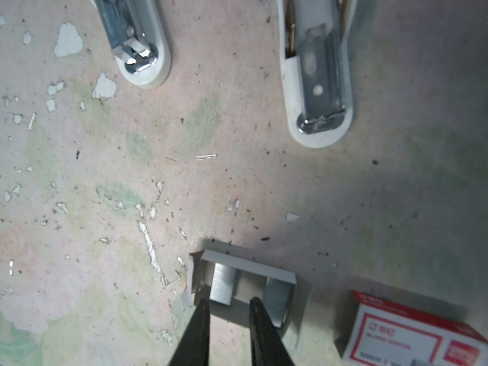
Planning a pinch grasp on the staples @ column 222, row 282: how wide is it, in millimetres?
13 millimetres
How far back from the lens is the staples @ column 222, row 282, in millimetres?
116 millimetres
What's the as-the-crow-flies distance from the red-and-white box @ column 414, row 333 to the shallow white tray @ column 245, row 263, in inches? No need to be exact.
3 inches
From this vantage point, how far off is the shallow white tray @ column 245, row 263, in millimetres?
114 millimetres
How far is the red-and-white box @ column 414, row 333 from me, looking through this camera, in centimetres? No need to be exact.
9 centimetres
